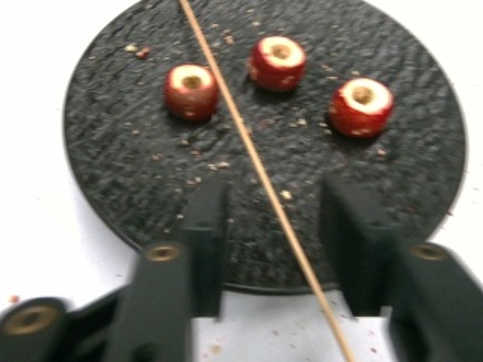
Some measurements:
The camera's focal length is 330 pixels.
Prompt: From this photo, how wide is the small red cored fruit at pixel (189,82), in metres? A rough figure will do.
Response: The true width of the small red cored fruit at pixel (189,82) is 0.03 m.

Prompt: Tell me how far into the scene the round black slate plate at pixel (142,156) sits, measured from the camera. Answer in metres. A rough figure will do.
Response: From the viewpoint of this photo, the round black slate plate at pixel (142,156) is 0.16 m away.

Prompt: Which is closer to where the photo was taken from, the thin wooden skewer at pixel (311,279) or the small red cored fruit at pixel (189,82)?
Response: Of the thin wooden skewer at pixel (311,279) and the small red cored fruit at pixel (189,82), the camera is closer to the thin wooden skewer.

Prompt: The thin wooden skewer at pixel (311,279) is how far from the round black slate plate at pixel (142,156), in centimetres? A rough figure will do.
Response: A straight line from the round black slate plate at pixel (142,156) to the thin wooden skewer at pixel (311,279) would be 10 cm long.

